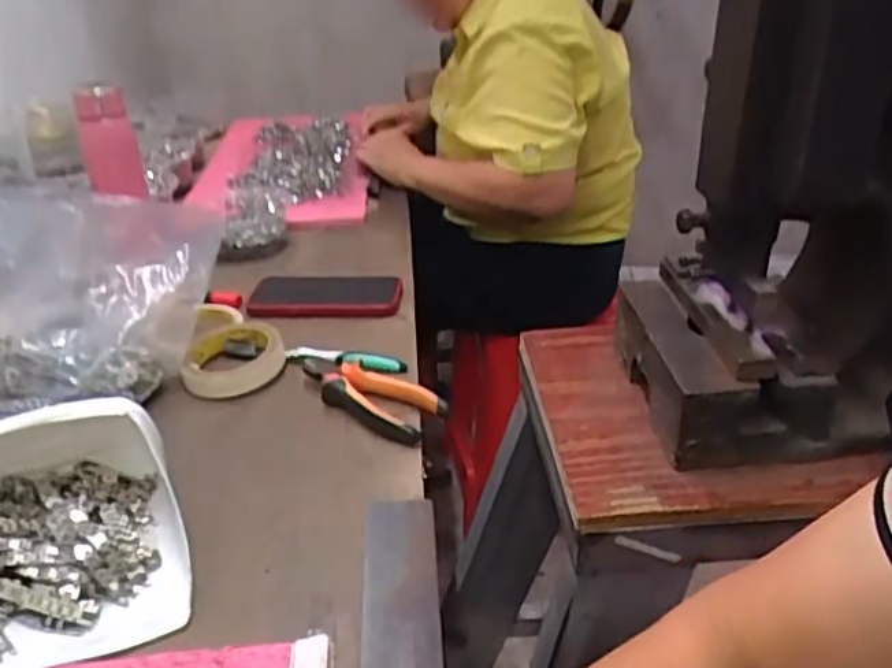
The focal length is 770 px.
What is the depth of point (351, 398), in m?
0.694
